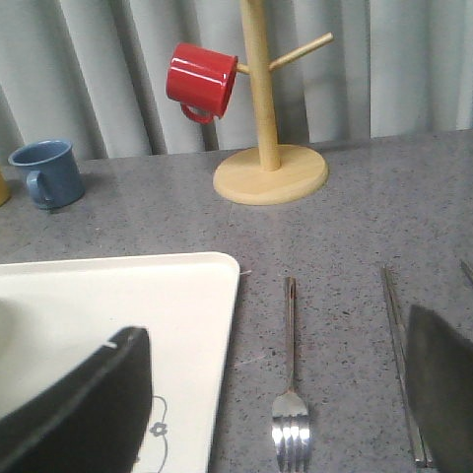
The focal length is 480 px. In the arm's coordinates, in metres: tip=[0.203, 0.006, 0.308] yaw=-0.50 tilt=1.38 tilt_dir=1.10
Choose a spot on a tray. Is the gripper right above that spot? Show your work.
Tray: pixel (50, 312)
Going straight down, the gripper lands: below the image
Gap right in the image: about -0.235 m
Gap up in the image: about 0.252 m
Image right, in the arm's axes = (cos(yaw), sin(yaw)) = (cos(-0.50), sin(-0.50)) = (0.878, -0.479)
Image up, in the arm's axes = (-sin(yaw), cos(yaw)) = (0.479, 0.878)
Move = gap right * image right + gap up * image up = -0.235 * (0.878, -0.479) + 0.252 * (0.479, 0.878) = (-0.086, 0.334) m
New position = tip + move = (0.203, 0.006) + (-0.086, 0.334) = (0.117, 0.340) m
Distance to move = sqrt((-0.086)^2 + 0.334^2) = 0.345 m
Lined up (within 0.02 m)? 0.345 >= 0.02, so no
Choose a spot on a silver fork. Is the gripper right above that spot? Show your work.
Silver fork: pixel (291, 421)
Going straight down, the gripper lands: below the image
Gap right in the image: about -0.021 m
Gap up in the image: about 0.125 m
Image right, in the arm's axes = (cos(yaw), sin(yaw)) = (cos(-0.50), sin(-0.50)) = (0.878, -0.479)
Image up, in the arm's axes = (-sin(yaw), cos(yaw)) = (0.479, 0.878)
Move = gap right * image right + gap up * image up = -0.021 * (0.878, -0.479) + 0.125 * (0.479, 0.878) = (0.041, 0.120) m
New position = tip + move = (0.203, 0.006) + (0.041, 0.120) = (0.244, 0.126) m
Distance to move = sqrt(0.041^2 + 0.120^2) = 0.127 m
Lined up (within 0.02 m)? 0.127 >= 0.02, so no
